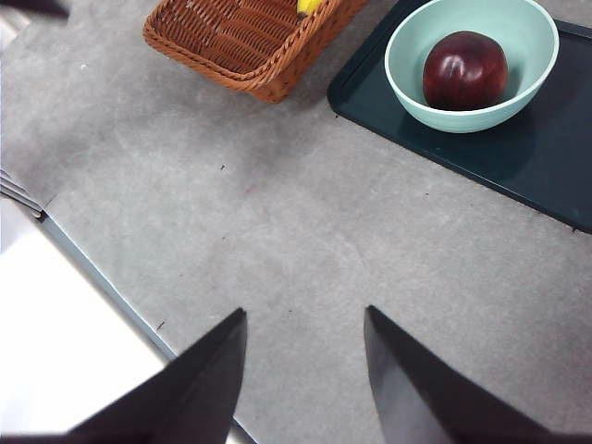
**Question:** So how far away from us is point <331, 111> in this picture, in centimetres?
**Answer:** Roughly 40.1 centimetres

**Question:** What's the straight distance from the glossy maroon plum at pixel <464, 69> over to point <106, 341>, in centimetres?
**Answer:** Roughly 36.9 centimetres

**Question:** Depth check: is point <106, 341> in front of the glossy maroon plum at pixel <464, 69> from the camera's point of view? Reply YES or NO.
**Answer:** NO

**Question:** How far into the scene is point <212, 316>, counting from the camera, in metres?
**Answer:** Roughly 0.349 metres

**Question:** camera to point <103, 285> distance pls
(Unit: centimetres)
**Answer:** Roughly 40.1 centimetres

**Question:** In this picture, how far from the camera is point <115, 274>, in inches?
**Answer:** Roughly 15.7 inches

